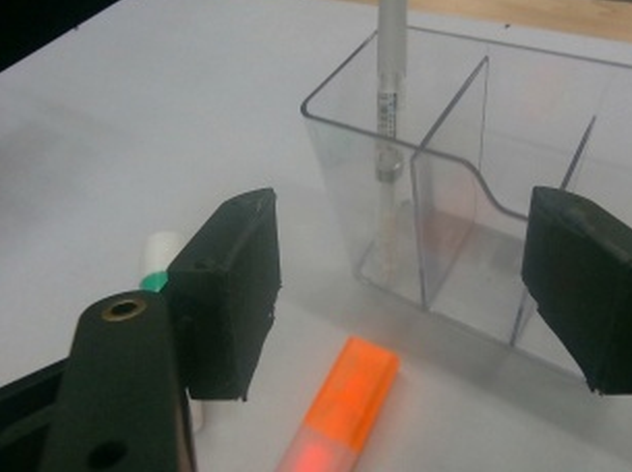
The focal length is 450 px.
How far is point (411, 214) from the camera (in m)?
0.156
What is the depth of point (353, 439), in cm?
16.5
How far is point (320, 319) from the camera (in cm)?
21.2
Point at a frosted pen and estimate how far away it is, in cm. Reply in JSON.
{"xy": [388, 94], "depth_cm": 17.6}
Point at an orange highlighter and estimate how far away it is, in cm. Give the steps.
Pixel: (326, 446)
Endpoints: (315, 401), (370, 430)
Apparent size = sqrt((370 - 315)^2 + (430 - 401)^2) = 62 px
True size ≈ 2.3 cm
Depth = focal length * true size / apparent size = 450 * 2.3 / 62 = 16.7 cm
